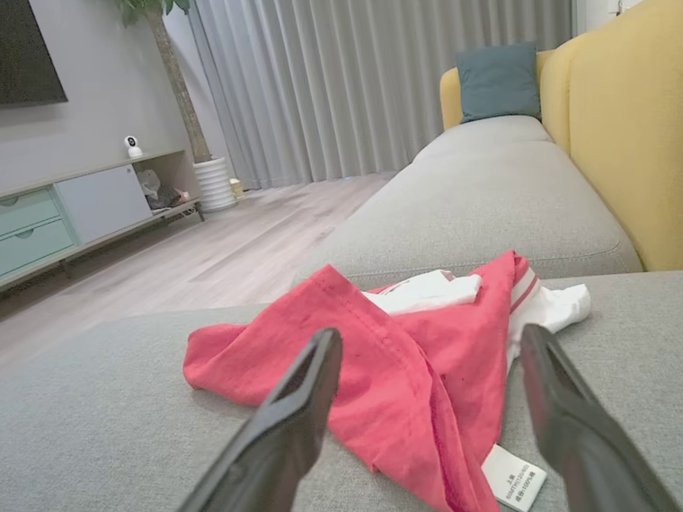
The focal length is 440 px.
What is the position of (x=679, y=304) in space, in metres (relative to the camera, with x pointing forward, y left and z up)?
(0.315, -0.273, -0.037)

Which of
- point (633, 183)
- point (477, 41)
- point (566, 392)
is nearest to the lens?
point (566, 392)

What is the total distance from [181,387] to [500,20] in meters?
3.681

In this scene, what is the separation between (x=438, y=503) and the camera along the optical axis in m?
0.183

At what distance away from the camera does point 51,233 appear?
241.4 centimetres

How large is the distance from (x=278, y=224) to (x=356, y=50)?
1.782 meters

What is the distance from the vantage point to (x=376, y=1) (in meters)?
3.553

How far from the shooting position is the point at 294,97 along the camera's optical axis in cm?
404.3

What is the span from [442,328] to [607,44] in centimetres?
90.5

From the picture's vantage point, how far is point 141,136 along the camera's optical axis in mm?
3430

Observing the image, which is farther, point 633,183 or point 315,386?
point 633,183

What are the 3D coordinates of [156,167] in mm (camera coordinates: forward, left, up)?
(3303, 1210, 577)

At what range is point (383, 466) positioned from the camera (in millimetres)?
223

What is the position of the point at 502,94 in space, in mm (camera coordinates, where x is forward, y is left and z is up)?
(2541, -928, 935)

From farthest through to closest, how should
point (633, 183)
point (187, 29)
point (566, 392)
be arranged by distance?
point (187, 29)
point (633, 183)
point (566, 392)

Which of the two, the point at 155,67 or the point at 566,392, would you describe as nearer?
the point at 566,392

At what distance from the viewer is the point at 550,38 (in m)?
3.194

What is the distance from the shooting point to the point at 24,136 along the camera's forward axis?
2689mm

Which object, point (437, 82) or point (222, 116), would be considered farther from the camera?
point (222, 116)

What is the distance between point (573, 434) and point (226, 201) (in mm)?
3801

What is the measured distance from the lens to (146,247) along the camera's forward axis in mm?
2952

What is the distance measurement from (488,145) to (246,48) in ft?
10.207

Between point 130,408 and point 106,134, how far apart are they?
3190 millimetres
